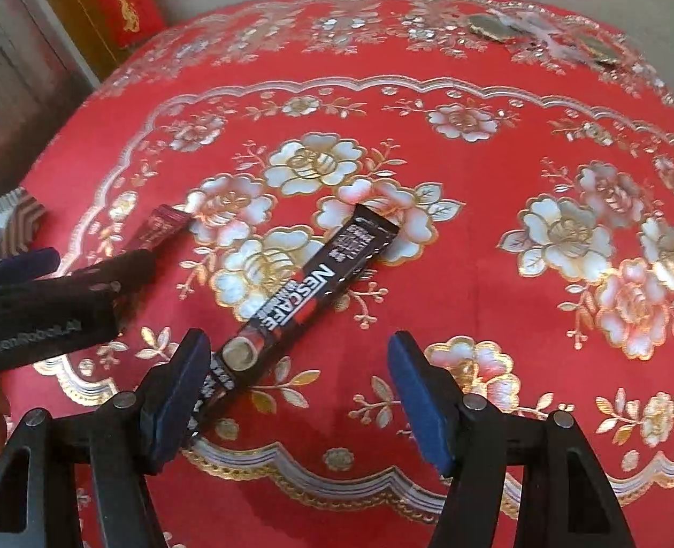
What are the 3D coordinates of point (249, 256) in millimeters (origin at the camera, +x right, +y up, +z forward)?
(-46, 9, 169)

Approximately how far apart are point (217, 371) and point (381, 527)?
9.7 cm

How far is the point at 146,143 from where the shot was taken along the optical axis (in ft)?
0.78

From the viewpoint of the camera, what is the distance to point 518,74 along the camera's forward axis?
8.45 inches

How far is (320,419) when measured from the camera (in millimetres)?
128

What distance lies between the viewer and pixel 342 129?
20.4 cm

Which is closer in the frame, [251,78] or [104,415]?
[104,415]

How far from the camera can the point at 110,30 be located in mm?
433

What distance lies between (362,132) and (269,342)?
0.14 meters

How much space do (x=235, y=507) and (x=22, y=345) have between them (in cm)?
10.8

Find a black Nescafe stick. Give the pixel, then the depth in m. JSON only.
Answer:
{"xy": [302, 293], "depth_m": 0.145}

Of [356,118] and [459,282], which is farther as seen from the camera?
[356,118]

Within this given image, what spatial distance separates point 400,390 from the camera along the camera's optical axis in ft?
0.34

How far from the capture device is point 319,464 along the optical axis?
0.12 m

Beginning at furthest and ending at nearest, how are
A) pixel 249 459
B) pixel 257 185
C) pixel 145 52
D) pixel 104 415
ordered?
pixel 145 52 > pixel 257 185 > pixel 249 459 > pixel 104 415

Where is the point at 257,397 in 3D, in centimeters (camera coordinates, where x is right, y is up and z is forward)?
(-3.4, -5.5, 13.5)

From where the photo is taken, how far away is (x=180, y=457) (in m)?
0.12

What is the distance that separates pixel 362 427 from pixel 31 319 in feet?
0.43
